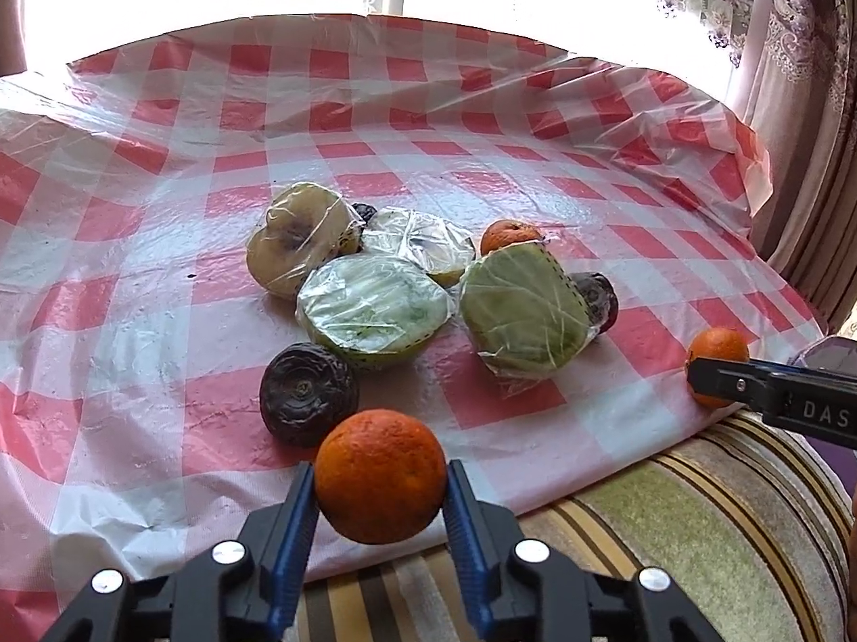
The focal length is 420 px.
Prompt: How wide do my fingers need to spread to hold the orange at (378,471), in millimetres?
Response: around 34 millimetres

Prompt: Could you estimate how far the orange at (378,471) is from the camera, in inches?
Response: around 3.9 inches

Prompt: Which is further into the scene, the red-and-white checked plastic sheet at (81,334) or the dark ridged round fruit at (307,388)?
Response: the red-and-white checked plastic sheet

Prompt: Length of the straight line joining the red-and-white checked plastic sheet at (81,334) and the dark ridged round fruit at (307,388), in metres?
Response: around 0.153 metres

